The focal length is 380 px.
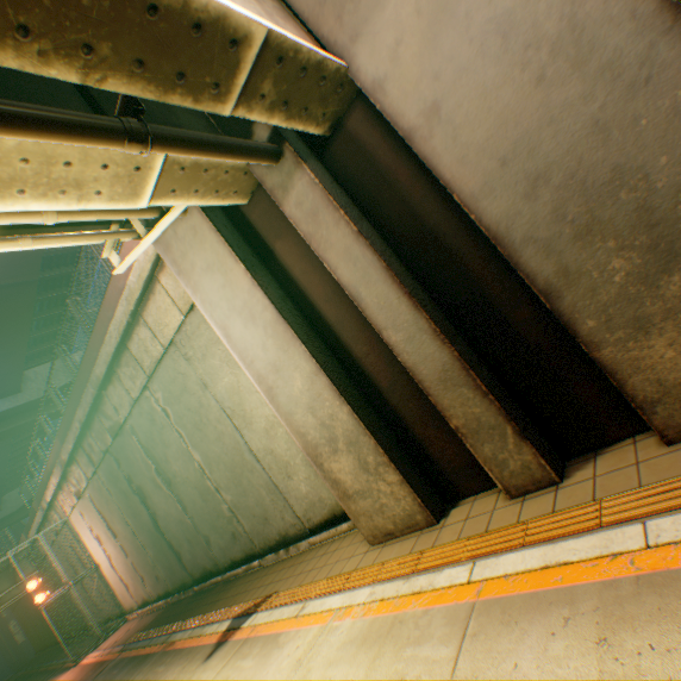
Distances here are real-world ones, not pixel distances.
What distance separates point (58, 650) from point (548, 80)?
3670 cm

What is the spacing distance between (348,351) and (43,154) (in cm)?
342

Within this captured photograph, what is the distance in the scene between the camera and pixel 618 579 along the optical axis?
7.43ft

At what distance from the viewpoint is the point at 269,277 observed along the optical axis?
200 inches

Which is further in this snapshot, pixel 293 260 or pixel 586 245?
pixel 293 260

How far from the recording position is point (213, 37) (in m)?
2.43

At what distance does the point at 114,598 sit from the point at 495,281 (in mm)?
20215

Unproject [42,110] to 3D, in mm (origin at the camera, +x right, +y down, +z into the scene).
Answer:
(-1841, -1417, 2359)

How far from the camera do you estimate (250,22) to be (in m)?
2.50

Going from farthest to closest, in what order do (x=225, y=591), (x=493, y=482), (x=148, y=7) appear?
(x=225, y=591) > (x=493, y=482) > (x=148, y=7)

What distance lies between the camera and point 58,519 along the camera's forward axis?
16853 millimetres

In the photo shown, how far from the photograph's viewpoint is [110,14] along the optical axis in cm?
198

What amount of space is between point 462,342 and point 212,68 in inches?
122

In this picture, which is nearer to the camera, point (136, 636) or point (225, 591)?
point (225, 591)

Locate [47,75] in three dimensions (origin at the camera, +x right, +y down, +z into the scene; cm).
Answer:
(-155, -139, 202)

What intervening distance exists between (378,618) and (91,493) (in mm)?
13880

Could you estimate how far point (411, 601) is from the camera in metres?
3.43

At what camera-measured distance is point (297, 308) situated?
5.06 m

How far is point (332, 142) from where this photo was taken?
4.16 m

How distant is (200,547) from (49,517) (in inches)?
515

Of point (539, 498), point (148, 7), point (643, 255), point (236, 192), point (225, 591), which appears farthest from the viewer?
point (225, 591)

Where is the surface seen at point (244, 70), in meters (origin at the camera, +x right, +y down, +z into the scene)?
(-0.69, -1.93, 2.77)

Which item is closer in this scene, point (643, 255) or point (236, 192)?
point (643, 255)
